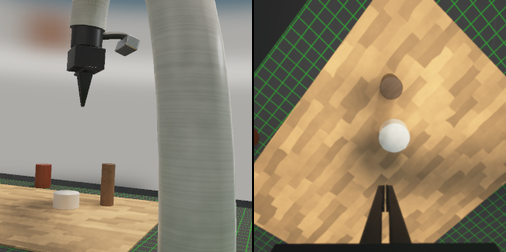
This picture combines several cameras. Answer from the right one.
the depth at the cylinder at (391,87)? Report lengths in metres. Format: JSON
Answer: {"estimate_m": 0.23}
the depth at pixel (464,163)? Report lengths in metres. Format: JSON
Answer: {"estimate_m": 0.35}
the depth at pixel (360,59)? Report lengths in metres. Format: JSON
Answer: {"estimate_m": 0.30}
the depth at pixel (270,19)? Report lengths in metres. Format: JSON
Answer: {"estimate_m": 0.92}
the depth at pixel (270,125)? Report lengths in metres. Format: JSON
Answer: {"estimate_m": 0.34}
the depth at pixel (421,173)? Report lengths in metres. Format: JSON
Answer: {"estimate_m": 0.36}
